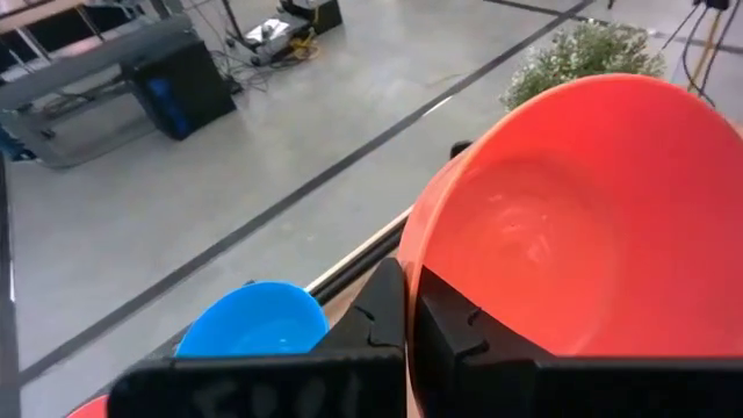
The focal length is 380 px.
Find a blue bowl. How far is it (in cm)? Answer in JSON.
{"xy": [267, 319], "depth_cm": 32.2}
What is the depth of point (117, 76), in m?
2.391
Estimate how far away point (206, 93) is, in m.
2.439
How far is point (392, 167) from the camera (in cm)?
193.6
